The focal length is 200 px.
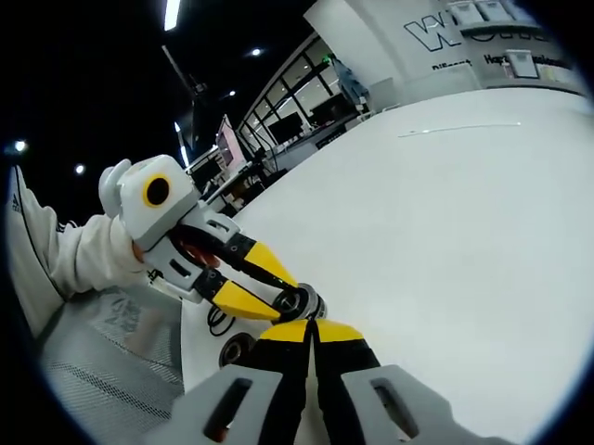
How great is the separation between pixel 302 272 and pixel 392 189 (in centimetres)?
14.7

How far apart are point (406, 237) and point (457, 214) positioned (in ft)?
0.168

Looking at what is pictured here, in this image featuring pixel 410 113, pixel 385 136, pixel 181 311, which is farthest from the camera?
pixel 410 113

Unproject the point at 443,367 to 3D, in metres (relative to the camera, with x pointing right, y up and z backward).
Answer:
(0.067, -0.069, -0.060)

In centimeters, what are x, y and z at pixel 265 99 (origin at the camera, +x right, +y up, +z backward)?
(-106.3, 330.0, -420.6)

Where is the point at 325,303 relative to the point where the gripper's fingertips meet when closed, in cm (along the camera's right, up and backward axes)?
(0.9, 0.6, -1.2)

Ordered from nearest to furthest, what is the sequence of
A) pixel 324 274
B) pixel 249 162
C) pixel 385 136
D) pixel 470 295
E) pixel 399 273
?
1. pixel 470 295
2. pixel 399 273
3. pixel 324 274
4. pixel 385 136
5. pixel 249 162

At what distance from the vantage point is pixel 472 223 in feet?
0.374

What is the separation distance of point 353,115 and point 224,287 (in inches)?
101.29

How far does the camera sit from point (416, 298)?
4.09 inches

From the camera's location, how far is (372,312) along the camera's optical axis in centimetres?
11.6

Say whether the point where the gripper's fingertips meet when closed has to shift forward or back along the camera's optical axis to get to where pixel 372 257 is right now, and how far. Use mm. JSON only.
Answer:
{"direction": "forward", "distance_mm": 32}

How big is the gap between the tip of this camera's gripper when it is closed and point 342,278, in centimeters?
4.5

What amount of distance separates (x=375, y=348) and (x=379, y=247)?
0.290 ft

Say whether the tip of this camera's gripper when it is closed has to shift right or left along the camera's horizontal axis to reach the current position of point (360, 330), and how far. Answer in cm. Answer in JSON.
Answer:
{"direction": "right", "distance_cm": 3.0}

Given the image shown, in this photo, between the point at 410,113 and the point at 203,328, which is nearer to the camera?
the point at 203,328

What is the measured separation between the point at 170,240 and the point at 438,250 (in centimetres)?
21.1

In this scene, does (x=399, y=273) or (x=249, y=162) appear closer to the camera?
(x=399, y=273)

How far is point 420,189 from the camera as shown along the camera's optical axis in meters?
0.190

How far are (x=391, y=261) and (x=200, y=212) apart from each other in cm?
16.7

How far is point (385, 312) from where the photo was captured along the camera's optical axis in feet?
0.360

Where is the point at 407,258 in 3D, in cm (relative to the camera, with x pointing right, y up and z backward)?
(7.6, -2.3, -13.4)

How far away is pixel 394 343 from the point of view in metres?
0.089

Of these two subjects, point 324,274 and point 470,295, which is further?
point 324,274

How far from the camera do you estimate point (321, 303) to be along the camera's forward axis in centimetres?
13.2

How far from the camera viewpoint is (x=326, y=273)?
174mm

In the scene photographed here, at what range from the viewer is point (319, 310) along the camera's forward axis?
128mm
